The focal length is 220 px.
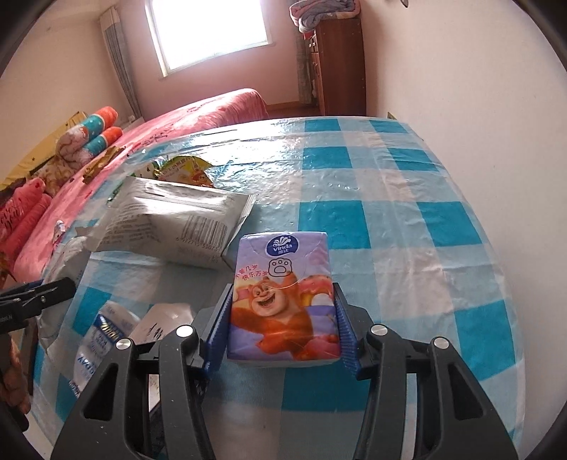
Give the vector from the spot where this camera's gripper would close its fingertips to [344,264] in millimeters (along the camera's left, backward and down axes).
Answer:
(-41, -22, -15)

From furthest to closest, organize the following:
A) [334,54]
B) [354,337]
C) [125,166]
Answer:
[334,54], [125,166], [354,337]

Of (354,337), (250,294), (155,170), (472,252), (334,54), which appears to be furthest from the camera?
(334,54)

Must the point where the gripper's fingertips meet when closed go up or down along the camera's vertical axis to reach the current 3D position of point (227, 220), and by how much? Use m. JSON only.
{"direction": "up", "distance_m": 0.047}

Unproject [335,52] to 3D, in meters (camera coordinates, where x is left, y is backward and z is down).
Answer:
(-0.326, -1.028, -1.190)

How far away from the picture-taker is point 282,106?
2.296 metres

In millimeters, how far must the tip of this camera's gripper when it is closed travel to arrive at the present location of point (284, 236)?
36

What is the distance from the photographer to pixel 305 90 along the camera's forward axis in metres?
2.084

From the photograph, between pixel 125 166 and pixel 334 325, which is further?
pixel 125 166

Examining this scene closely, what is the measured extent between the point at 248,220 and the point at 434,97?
0.726 metres

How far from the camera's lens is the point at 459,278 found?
12.5 centimetres

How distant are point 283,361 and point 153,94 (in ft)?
10.823

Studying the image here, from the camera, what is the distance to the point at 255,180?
9.33 inches

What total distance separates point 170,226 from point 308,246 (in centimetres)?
9.8

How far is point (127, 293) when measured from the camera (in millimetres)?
156

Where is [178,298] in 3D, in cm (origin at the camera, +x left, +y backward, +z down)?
(8.3, -14.9, 4.9)

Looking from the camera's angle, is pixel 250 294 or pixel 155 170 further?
pixel 155 170

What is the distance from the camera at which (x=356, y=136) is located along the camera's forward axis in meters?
0.287

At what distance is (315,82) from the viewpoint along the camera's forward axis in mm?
1881

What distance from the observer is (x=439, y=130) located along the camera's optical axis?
511 millimetres

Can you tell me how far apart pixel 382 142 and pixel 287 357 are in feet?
0.969

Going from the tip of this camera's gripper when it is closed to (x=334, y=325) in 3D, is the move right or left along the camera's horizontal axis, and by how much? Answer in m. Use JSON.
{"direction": "right", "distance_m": 0.021}

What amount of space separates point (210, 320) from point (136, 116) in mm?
3348

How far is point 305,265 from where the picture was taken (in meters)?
0.113

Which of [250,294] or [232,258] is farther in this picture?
[232,258]

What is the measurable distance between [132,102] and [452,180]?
3.397 metres

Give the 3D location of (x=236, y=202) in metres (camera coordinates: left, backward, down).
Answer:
(0.043, -0.187, -0.028)
